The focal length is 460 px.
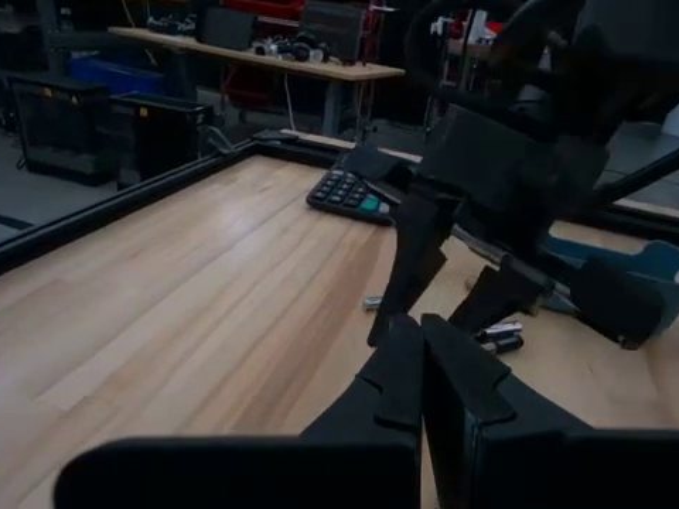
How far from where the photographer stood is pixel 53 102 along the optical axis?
2639 mm

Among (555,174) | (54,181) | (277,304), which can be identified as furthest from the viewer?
(54,181)

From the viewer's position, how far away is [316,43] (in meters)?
2.763

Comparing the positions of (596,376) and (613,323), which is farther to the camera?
(596,376)

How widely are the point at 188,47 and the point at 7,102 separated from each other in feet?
5.102

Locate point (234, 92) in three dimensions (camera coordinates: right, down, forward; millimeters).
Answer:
(-774, -1196, 3445)

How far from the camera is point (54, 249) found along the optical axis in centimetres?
43.5

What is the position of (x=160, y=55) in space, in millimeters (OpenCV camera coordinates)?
(-1294, -1443, 3409)

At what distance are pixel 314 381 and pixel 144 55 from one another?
374.8cm

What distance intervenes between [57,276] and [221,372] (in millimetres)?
187

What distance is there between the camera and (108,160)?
2765 millimetres

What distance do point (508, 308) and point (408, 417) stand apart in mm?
185

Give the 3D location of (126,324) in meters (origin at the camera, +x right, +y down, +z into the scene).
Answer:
(-0.158, 0.052, 0.350)

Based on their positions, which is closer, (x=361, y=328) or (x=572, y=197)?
(x=572, y=197)

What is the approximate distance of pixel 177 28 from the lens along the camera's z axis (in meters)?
3.181

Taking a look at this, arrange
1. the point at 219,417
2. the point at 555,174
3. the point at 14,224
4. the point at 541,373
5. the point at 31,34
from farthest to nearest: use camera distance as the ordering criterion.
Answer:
the point at 31,34, the point at 14,224, the point at 541,373, the point at 219,417, the point at 555,174

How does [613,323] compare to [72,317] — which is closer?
[613,323]

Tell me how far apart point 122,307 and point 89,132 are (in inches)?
105.89

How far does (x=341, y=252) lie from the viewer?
0.483 meters

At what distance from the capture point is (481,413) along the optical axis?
0.061 m

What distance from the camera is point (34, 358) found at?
0.311 metres

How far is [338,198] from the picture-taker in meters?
0.574

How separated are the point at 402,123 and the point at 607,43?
358.5cm
